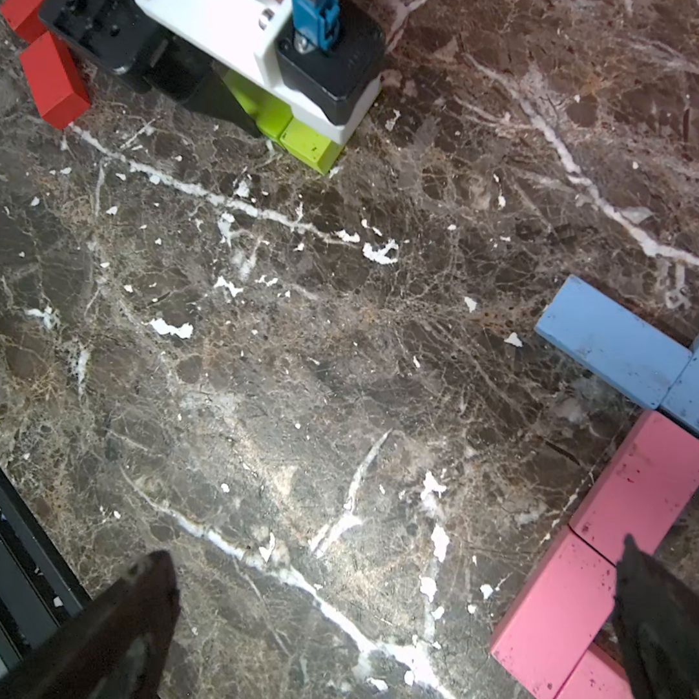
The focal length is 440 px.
Scanning the photo bottom row first and moving up, which gets encountered later, the pink block at (550, 626) or the red block at (51, 72)? Answer: The red block.
In standard image coordinates, is the x value of the red block at (51, 72) less than half the image width? Answer: Yes.
If this image were mirrored left-to-right, would the red block at (51, 72) then be to the left or right of the pink block at (550, 626)? Answer: Right.
